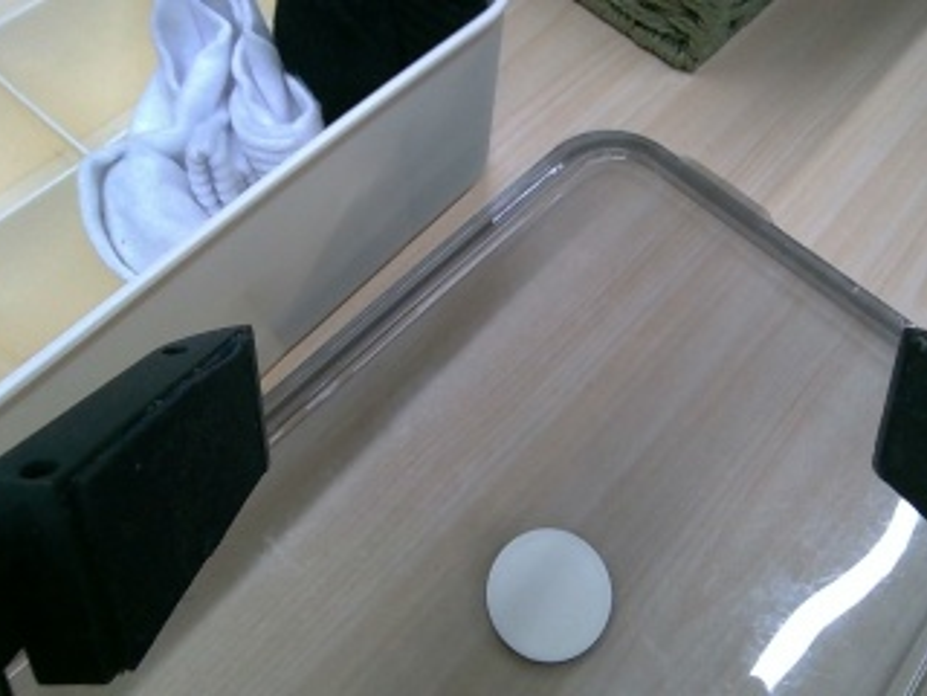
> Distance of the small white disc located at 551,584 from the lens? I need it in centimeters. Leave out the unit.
17.8
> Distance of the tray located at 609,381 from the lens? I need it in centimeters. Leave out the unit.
20.8
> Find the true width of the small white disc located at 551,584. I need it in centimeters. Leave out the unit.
3.4
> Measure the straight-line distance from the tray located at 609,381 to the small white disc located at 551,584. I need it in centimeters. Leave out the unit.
6.7
